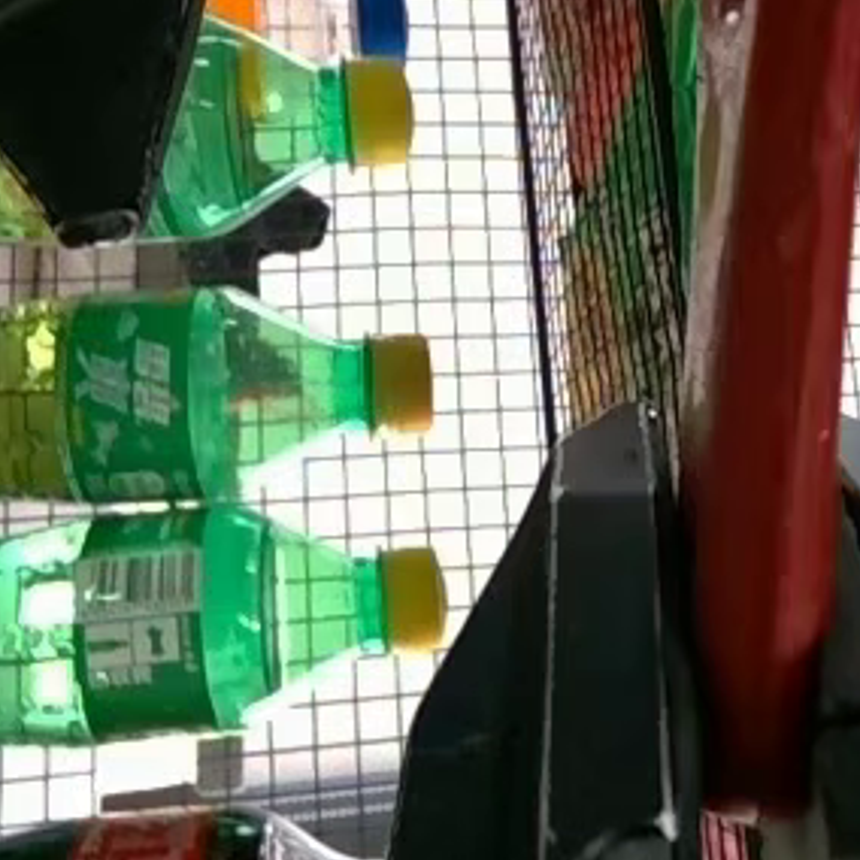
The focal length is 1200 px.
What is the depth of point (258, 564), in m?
0.31
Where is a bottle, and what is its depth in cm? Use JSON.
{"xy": [119, 395], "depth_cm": 30.8}
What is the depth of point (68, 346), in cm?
31.1
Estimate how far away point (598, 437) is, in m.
0.08
